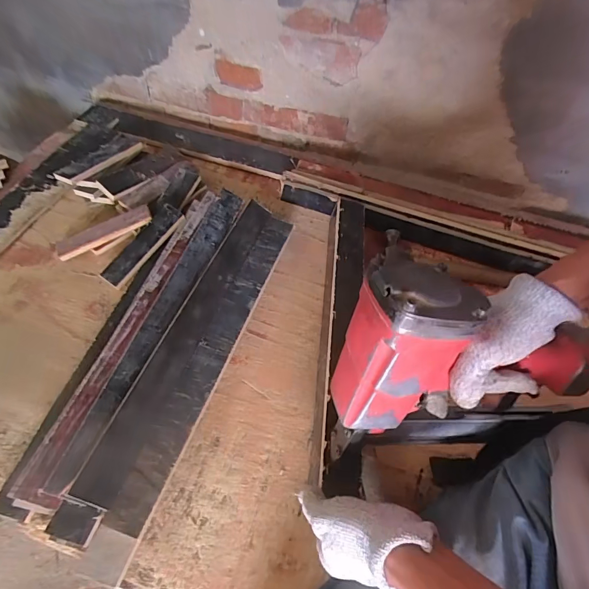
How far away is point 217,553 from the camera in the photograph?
16.43 inches

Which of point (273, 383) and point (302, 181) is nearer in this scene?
point (273, 383)

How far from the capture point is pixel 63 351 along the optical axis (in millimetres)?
537

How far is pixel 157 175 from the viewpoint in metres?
0.708

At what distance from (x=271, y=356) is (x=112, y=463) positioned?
0.781 ft

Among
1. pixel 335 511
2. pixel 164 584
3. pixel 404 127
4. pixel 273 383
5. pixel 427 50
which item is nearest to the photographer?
pixel 335 511

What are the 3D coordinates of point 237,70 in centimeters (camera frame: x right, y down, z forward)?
(-11.9, -46.8, 78.1)

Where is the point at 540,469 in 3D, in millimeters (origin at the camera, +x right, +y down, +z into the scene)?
(247, 176, 374)

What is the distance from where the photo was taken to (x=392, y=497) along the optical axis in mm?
470

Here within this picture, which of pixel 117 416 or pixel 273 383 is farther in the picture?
pixel 273 383

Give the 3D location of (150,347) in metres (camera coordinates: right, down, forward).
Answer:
(-0.189, 0.069, 0.490)

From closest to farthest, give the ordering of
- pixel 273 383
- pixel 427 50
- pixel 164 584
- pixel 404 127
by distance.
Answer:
pixel 164 584
pixel 273 383
pixel 427 50
pixel 404 127

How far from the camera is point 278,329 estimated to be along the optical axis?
0.584 metres

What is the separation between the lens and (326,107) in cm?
80.6

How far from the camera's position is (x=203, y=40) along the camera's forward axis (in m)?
0.733

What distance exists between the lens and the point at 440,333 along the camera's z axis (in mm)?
258

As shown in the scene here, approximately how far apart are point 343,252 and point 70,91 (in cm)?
78.8

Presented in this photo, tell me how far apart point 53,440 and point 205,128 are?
2.379 ft

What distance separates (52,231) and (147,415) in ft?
1.340

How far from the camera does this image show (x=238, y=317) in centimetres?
55.8

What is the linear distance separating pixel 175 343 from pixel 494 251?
22.40 inches

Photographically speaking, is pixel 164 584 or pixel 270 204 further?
pixel 270 204

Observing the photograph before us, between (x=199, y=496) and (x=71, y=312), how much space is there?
13.27 inches
